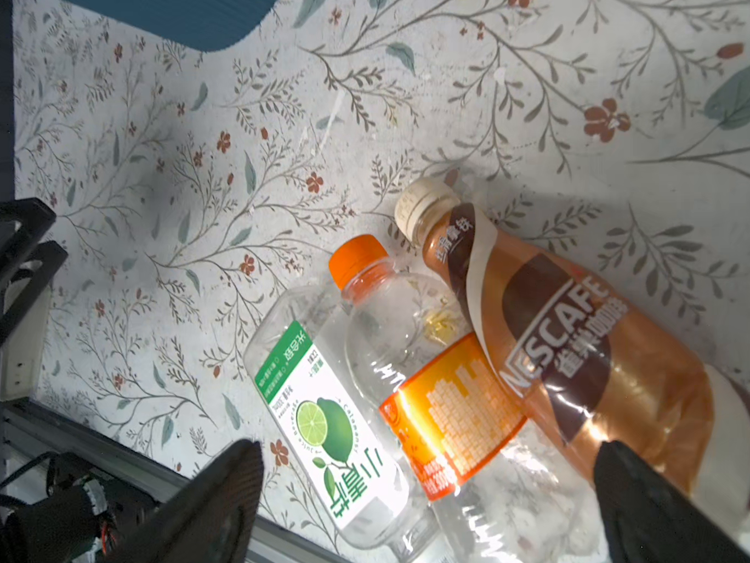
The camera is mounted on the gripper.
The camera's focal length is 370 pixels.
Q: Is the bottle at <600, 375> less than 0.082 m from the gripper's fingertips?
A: yes
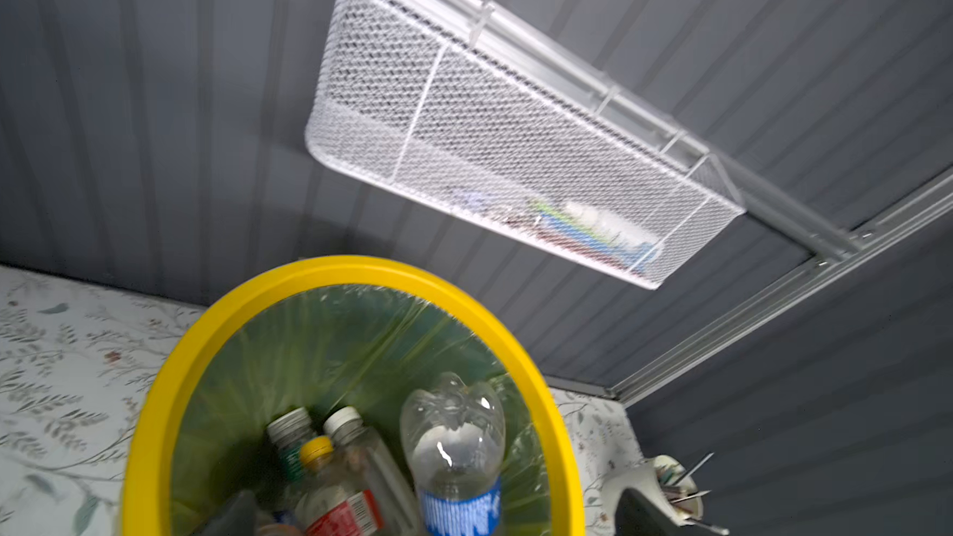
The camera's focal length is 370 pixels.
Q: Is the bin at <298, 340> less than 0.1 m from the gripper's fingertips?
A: no
